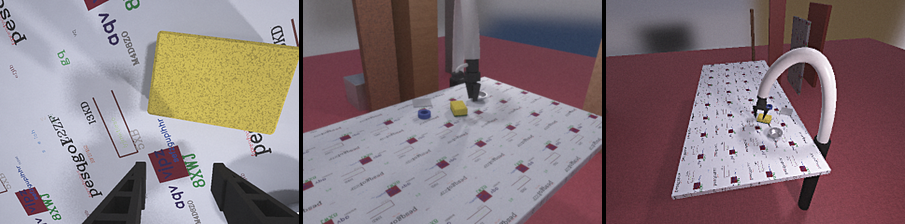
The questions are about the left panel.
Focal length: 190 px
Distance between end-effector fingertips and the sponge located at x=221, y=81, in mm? 65 mm.
